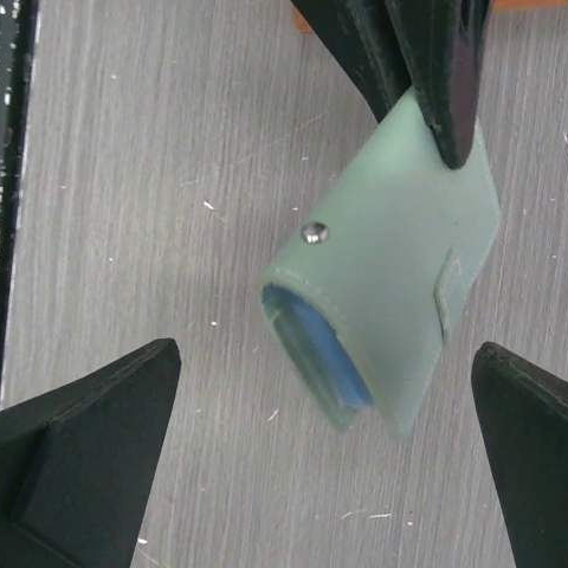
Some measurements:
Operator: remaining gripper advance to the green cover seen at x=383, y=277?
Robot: Approximately 0.9 centimeters.
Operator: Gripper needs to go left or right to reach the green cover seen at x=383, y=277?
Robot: Right, judging by the image.
